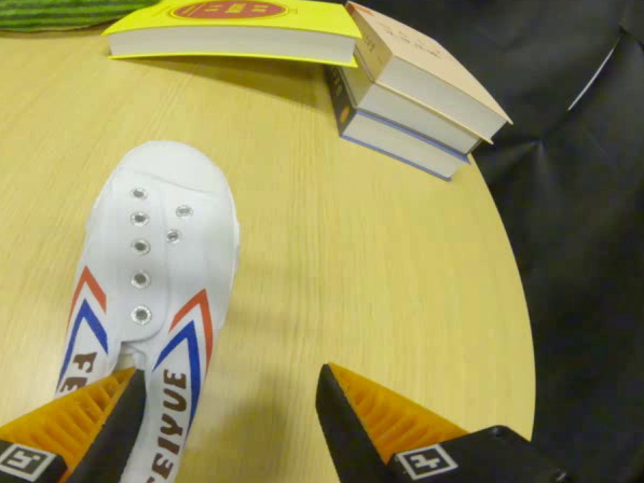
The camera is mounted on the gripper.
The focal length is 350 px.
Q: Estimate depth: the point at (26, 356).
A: 13.2 cm.
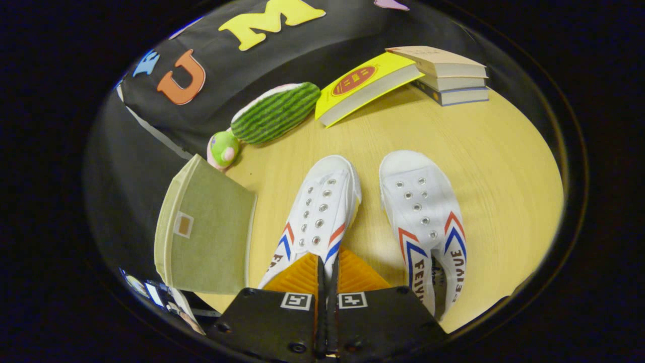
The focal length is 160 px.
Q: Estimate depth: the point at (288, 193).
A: 30.9 cm.
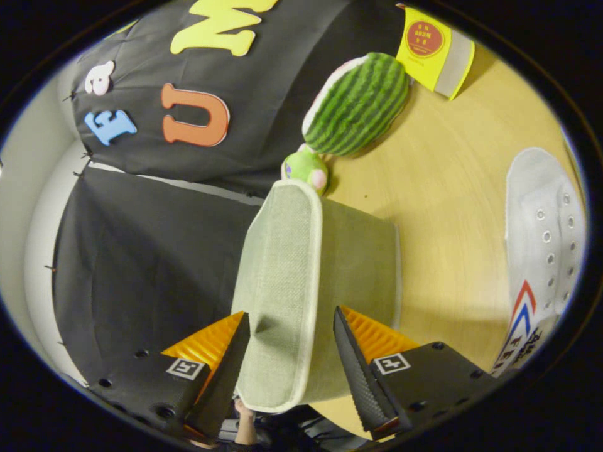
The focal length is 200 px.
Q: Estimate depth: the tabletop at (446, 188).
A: 20.2 cm.
